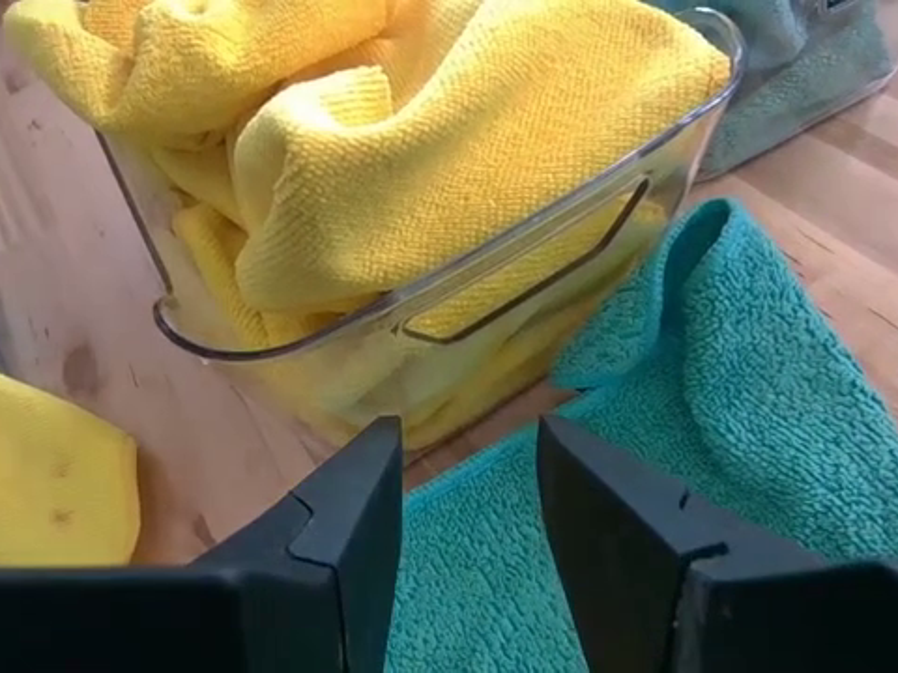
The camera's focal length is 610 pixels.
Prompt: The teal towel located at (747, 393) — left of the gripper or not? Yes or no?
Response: no

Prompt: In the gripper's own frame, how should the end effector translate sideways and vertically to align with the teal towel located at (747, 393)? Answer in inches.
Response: 3.5 inches to the right; 1.0 inches down.

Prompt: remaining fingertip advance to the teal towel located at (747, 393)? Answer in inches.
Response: Approximately 2.9 inches.

